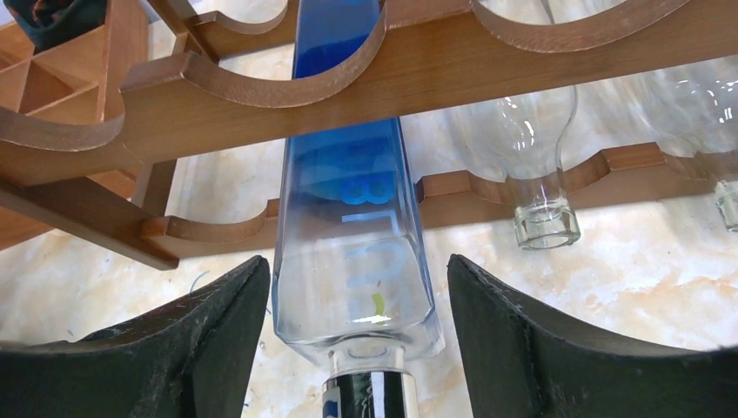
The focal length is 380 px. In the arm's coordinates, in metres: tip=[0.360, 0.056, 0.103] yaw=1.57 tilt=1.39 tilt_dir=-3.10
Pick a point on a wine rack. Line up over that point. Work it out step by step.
Wine rack: at (261, 87)
Where the gripper would land: (359, 263)
Offset right in the image ≈ -0.025 m
Offset up in the image ≈ 0.053 m
Image right, in the arm's axes = (cos(yaw), sin(yaw)) = (cos(1.57), sin(1.57)) = (0.001, 1.000)
Image up, in the arm's axes = (-sin(yaw), cos(yaw)) = (-1.000, 0.001)
Move = offset right × image right + offset up × image up = -0.025 × (0.001, 1.000) + 0.053 × (-1.000, 0.001) = (-0.053, -0.025) m
Target = tip + move = (0.360, 0.056) + (-0.053, -0.025) = (0.307, 0.031) m
Length of the move = √((-0.053)² + (-0.025)²) = 0.059 m
Lined up before moving (within 0.02 m)? 0.059 ≥ 0.02, so no
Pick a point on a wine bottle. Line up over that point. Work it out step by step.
Wine bottle: at (352, 217)
Where the gripper would land: (359, 263)
Offset right in the image ≈ -0.001 m
Offset up in the image ≈ 0.018 m
Image right, in the arm's axes = (cos(yaw), sin(yaw)) = (cos(1.57), sin(1.57)) = (0.001, 1.000)
Image up, in the arm's axes = (-sin(yaw), cos(yaw)) = (-1.000, 0.001)
Move = offset right × image right + offset up × image up = -0.001 × (0.001, 1.000) + 0.018 × (-1.000, 0.001) = (-0.018, -0.001) m
Target = tip + move = (0.360, 0.056) + (-0.018, -0.001) = (0.342, 0.055) m
Length of the move = √((-0.018)² + (-0.001)²) = 0.018 m
Lined up before moving (within 0.02 m)? 0.018 < 0.02, so yes
